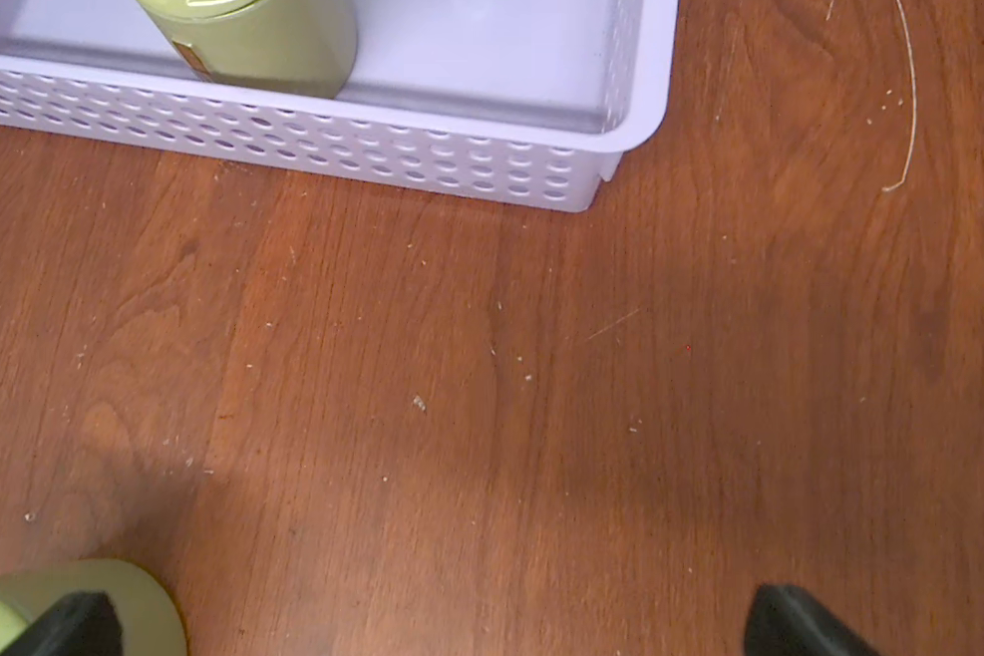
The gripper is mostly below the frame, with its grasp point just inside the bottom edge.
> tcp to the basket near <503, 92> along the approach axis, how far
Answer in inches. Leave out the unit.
9.8
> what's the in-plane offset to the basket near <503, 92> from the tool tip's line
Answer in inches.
1.1 right, 0.4 up
